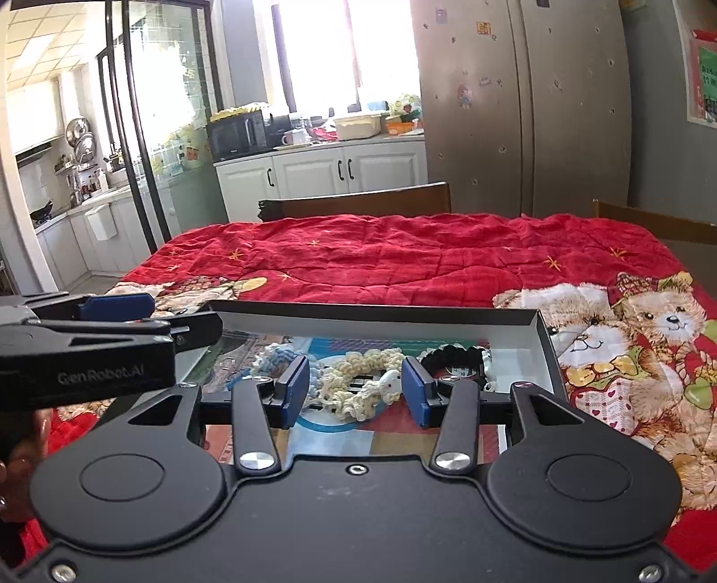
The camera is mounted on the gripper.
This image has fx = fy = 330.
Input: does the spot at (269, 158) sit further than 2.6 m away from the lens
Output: no
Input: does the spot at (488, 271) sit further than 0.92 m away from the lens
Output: no
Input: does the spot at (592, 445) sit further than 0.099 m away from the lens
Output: no
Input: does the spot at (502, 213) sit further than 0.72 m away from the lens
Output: yes
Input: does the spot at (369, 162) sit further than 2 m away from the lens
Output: no
